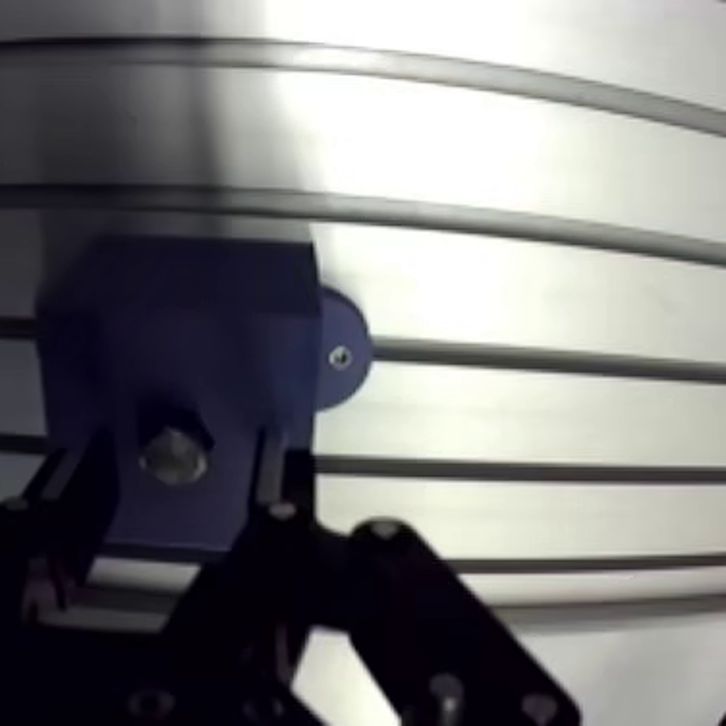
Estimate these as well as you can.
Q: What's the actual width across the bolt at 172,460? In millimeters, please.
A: 17 mm
